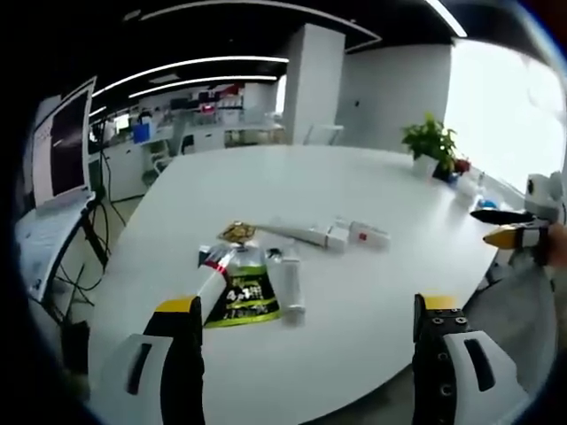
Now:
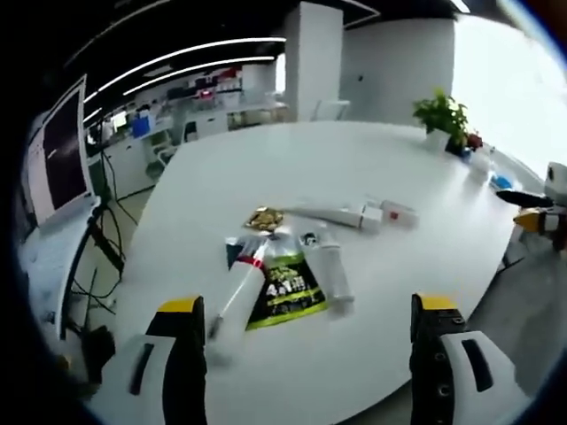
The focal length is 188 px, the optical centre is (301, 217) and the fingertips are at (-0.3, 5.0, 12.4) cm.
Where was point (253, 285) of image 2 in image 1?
[214, 289]
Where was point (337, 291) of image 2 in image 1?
[290, 302]
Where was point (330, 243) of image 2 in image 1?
[291, 257]
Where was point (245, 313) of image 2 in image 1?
[204, 313]
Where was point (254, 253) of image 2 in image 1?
[219, 260]
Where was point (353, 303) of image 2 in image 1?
[305, 314]
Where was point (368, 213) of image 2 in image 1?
[335, 233]
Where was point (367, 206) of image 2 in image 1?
[335, 227]
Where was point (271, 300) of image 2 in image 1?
[230, 304]
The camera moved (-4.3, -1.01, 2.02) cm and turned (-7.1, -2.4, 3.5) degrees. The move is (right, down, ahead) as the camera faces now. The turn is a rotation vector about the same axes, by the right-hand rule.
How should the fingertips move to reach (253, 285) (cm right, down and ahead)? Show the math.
Match in image 1: (214, 289)
Lens distortion: too large to triangulate
Depth ≈ 21.1 cm
Right of the camera ≈ -5.7 cm
Down from the camera ≈ 8.2 cm
From the fingertips = (right, down, depth) - fingertips = (-5.7, 8.2, 21.1) - (-0.3, 5.0, 12.4) = (-5.4, 3.2, 8.7) cm
If I closed now, would that point be between the fingertips? no
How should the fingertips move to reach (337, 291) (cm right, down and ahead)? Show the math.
Match in image 1: (290, 302)
Lens distortion: too large to triangulate
Depth ≈ 20.9 cm
Right of the camera ≈ 4.2 cm
Down from the camera ≈ 8.8 cm
From the fingertips = (right, down, depth) - fingertips = (4.2, 8.8, 20.9) - (-0.3, 5.0, 12.4) = (4.5, 3.8, 8.5) cm
If I closed now, would that point be between the fingertips? no
